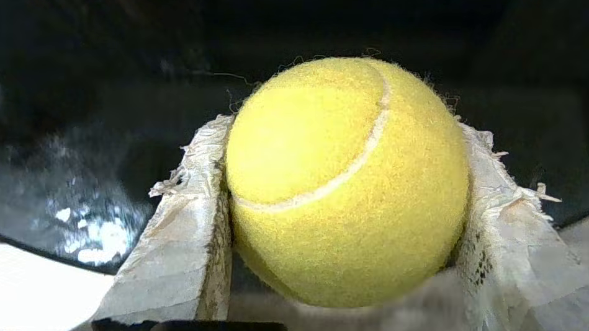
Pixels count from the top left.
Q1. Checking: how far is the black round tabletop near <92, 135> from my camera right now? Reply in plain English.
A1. The camera depth at the black round tabletop near <92, 135> is 26.4 cm.

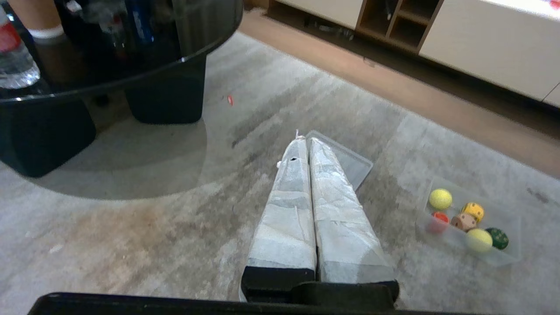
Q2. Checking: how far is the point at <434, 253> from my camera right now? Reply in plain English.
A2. The camera depth at the point at <434, 253> is 83.0 cm.

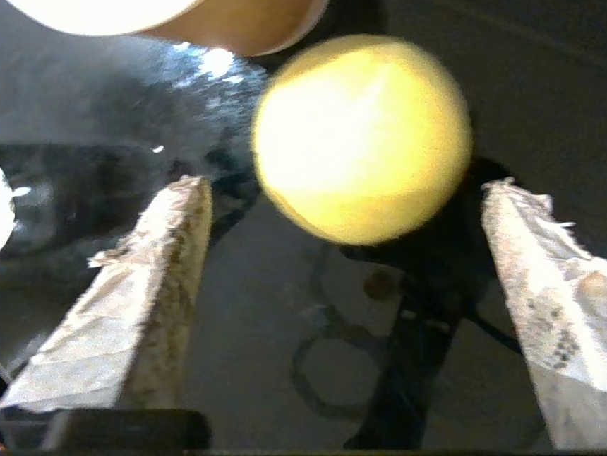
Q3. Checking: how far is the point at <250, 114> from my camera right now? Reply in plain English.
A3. The camera depth at the point at <250, 114> is 19.4 cm.

